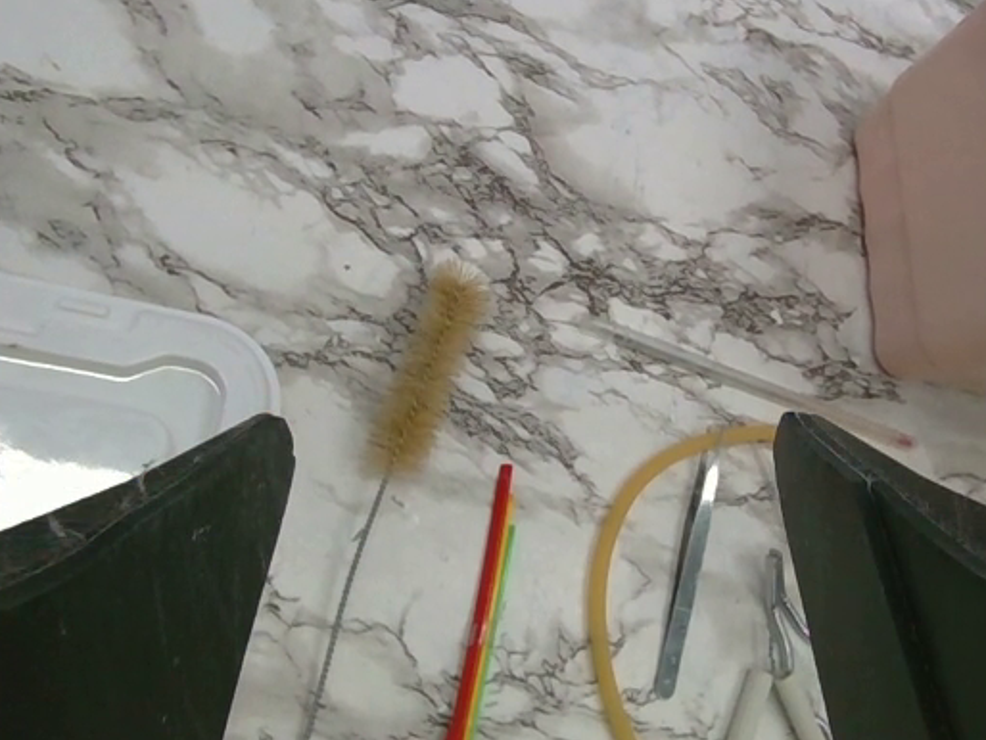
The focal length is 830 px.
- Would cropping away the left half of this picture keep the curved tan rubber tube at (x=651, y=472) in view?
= yes
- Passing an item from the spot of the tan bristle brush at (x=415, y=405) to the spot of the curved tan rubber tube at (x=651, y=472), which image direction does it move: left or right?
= right
